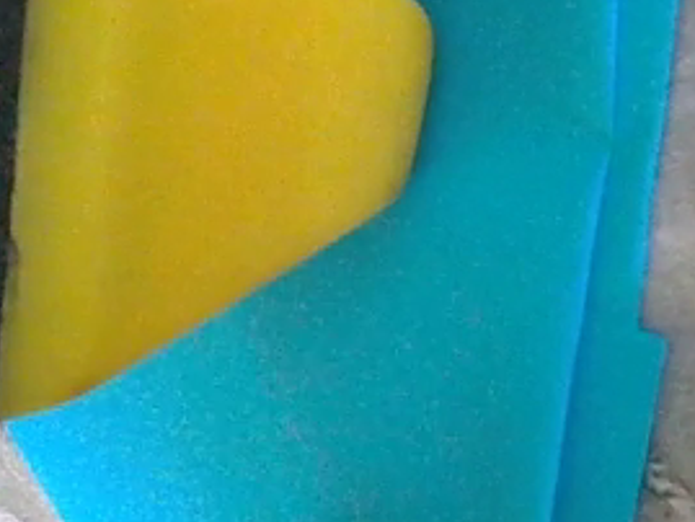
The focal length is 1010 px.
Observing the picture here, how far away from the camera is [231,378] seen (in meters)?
0.100

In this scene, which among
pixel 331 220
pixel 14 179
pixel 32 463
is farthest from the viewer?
pixel 32 463

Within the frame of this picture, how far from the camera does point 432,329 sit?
0.085m

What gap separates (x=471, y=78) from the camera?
0.078 metres

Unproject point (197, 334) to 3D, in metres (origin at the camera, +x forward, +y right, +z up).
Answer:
(0.101, -0.015, -0.007)

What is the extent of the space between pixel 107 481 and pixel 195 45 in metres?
0.072

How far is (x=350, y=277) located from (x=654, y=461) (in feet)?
0.095

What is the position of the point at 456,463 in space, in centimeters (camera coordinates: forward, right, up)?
(8.7, 0.9, -1.7)

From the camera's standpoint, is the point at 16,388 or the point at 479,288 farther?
the point at 479,288

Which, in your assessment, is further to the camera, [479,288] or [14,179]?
[479,288]

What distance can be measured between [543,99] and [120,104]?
35 mm

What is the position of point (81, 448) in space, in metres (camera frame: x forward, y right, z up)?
(0.116, -0.031, -0.022)

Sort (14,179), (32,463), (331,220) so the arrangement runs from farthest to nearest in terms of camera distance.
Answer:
(32,463)
(331,220)
(14,179)

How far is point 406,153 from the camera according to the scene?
7.9 cm

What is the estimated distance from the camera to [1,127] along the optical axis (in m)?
0.050

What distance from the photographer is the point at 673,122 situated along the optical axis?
0.072 meters

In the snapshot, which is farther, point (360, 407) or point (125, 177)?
point (360, 407)

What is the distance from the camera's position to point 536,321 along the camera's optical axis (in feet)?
0.262

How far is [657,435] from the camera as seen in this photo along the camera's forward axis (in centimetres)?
7.7

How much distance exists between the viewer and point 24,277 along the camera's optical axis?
53 mm
